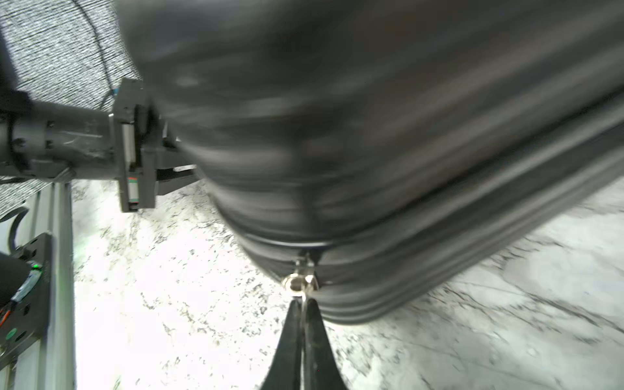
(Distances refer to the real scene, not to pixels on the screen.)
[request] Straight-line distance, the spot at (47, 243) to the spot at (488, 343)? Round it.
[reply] 23 inches
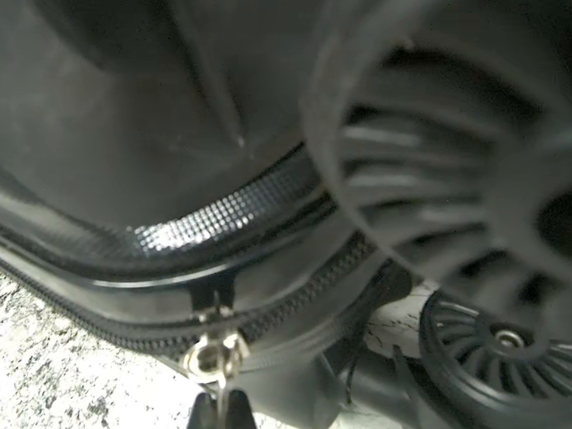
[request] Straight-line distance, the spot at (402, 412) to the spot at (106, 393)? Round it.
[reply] 6 inches
